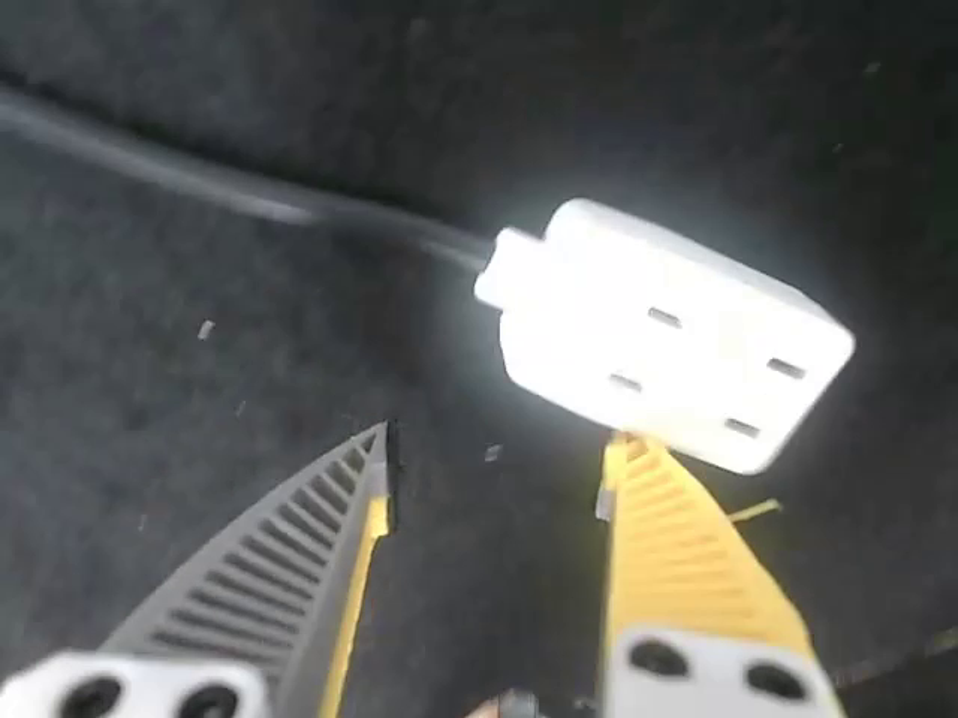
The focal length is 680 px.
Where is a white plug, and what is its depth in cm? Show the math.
Location: (636, 328)
Endpoints: (491, 260), (809, 408)
Span in pixels = √((809 - 491)² + (408 - 260)²) = 351 px
Actual span ≈ 6.0 cm
Depth = focal length × actual span / span in pixels = 680 × 6.0 / 351 = 11.6 cm
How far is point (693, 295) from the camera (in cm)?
10.8
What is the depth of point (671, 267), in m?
0.11
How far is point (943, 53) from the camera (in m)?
0.10
